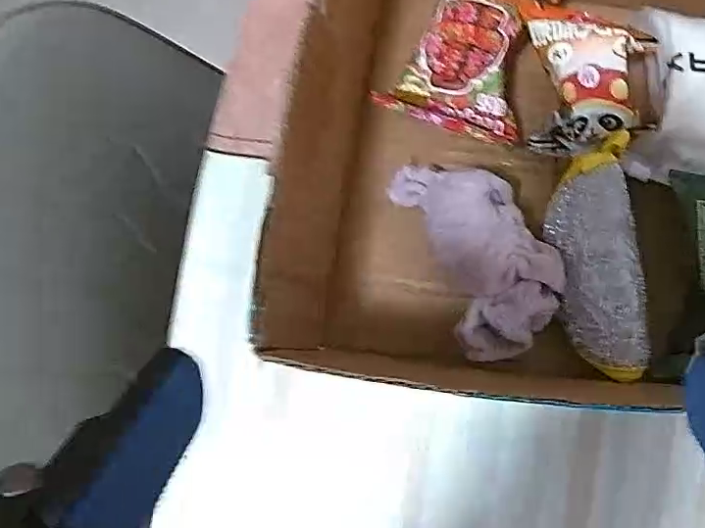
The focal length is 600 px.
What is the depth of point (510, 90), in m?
0.36
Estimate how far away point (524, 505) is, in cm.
29.7
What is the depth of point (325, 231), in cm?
30.5
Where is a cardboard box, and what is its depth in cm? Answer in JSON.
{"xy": [350, 287], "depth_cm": 32.7}
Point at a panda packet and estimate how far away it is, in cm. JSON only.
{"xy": [595, 61], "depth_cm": 30.9}
